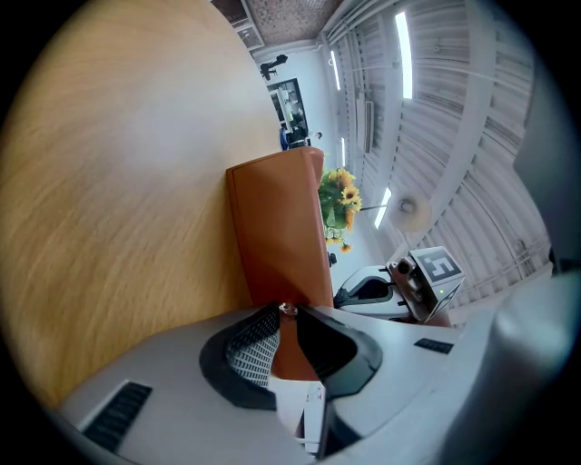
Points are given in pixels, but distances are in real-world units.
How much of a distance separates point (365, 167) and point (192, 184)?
200.45 inches

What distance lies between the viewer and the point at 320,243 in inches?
4.33

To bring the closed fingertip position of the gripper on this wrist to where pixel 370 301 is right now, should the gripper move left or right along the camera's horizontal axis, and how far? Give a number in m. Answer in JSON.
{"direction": "right", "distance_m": 0.096}

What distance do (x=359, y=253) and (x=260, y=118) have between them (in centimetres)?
396.5

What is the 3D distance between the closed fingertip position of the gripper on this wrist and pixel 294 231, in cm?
5.2

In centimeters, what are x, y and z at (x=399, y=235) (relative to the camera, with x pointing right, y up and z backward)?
(270.0, -16.1, -288.5)

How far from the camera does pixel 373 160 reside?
3335 mm

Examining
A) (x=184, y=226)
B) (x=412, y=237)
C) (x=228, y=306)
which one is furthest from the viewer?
(x=412, y=237)

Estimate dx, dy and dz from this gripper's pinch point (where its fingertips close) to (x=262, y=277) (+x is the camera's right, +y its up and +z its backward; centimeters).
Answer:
(-3.3, 1.0, -0.8)

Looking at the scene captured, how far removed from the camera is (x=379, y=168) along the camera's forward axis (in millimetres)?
2794

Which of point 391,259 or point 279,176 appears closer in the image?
point 279,176

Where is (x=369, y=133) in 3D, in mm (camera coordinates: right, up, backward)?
(1998, 2438, -2774)

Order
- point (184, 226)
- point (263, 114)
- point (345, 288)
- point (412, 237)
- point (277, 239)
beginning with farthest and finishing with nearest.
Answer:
point (412, 237) > point (263, 114) > point (345, 288) > point (277, 239) > point (184, 226)

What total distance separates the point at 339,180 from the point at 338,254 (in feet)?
12.171

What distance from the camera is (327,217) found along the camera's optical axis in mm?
266

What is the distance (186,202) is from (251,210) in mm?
58

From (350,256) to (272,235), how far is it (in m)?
3.914

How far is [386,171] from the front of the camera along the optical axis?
2755 mm

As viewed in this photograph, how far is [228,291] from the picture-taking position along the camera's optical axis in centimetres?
8.8

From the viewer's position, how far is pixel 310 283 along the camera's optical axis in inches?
4.37

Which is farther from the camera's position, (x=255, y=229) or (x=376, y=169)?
(x=376, y=169)

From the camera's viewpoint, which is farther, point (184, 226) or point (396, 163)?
point (396, 163)

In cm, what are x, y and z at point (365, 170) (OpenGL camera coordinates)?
(249.2, 197.6, -406.9)

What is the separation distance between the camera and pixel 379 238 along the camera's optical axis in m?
3.636

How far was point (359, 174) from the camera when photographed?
14.604 ft

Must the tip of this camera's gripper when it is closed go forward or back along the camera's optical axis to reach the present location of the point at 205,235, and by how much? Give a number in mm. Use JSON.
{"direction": "back", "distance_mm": 33}

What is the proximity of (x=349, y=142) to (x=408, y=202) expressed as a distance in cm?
511.5
